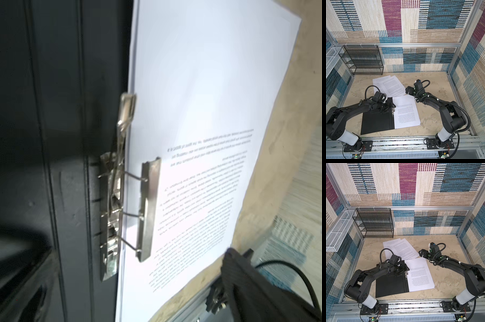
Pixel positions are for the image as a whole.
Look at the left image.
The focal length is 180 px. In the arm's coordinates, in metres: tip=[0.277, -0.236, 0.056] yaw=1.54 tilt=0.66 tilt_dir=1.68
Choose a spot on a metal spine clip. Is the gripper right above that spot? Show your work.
Metal spine clip: pixel (115, 212)
Spot straight below the gripper: (107, 216)
Gap right in the image ≈ 0.006 m
Gap up in the image ≈ 0.001 m
Image right, in the arm's axes = (cos(yaw), sin(yaw)) = (cos(1.54), sin(1.54)) = (0.031, 1.000)
Image up, in the arm's axes = (-sin(yaw), cos(yaw)) = (-1.000, 0.031)
Move = gap right * image right + gap up * image up = 0.006 * (0.031, 1.000) + 0.001 * (-1.000, 0.031) = (-0.001, 0.006) m
Goal = tip + move = (0.277, -0.236) + (-0.001, 0.006) = (0.276, -0.230) m
Length of the move = sqrt((-0.001)^2 + 0.006^2) = 0.006 m
Lined up (within 0.02 m)? 0.006 < 0.02, so yes
